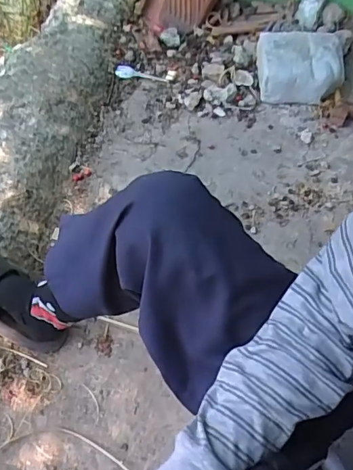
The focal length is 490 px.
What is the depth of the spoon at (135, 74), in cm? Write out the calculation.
Edge pixels: (115, 75), (165, 79)
True size across the view ≈ 14.6 cm
Size in pixels = √((165 − 115)² + (79 − 75)²) = 50 px
Distance from the camera = focal length × true size ÷ size in pixels = 490 × 14.6 ÷ 50 = 143.1 cm
